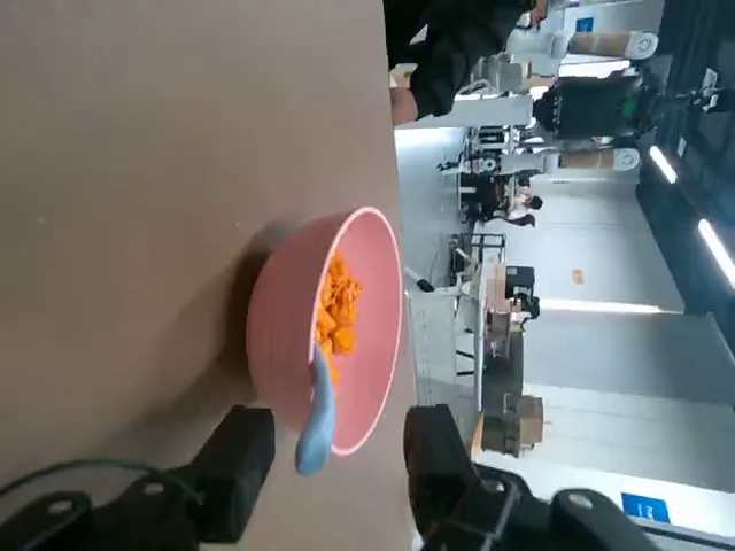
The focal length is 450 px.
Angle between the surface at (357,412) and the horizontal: 74°
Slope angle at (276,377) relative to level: 72°
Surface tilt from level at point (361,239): 76°
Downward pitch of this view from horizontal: 19°
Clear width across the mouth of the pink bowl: 13cm
